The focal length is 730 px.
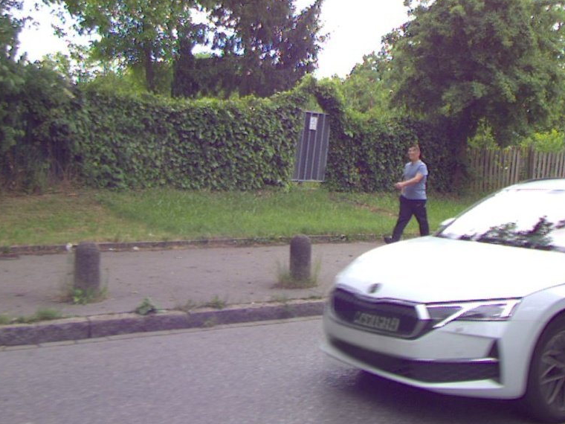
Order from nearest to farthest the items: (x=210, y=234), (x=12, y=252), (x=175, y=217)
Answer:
1. (x=12, y=252)
2. (x=210, y=234)
3. (x=175, y=217)

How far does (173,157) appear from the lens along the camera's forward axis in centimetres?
1605

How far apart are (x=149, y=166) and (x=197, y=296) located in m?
8.76

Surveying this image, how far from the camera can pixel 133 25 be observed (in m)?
38.0

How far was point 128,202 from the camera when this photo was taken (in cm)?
1341

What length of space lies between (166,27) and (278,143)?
22.8 m

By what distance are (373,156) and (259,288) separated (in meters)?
12.1

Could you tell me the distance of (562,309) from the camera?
4770mm

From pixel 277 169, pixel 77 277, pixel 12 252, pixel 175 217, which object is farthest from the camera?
pixel 277 169

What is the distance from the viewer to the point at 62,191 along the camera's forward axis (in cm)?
1371

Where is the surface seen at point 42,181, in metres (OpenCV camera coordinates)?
(-4.51, -0.56, 13.63)

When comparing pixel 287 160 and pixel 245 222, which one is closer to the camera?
pixel 245 222

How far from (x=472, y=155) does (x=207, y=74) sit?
1662 cm

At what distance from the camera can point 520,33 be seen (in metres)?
19.6

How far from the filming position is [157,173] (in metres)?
15.7

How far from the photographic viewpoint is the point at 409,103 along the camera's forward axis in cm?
2226

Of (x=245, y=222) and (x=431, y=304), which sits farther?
(x=245, y=222)

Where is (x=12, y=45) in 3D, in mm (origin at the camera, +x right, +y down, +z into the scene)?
(-4708, -2776, 12540)

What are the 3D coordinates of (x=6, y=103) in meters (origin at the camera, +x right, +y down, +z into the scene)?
(-4.79, -1.80, 12.54)

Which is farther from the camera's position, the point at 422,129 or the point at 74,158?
the point at 422,129

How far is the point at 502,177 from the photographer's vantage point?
2377 cm

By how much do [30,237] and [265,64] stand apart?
78.9 feet

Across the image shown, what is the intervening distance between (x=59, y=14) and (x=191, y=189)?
253 inches
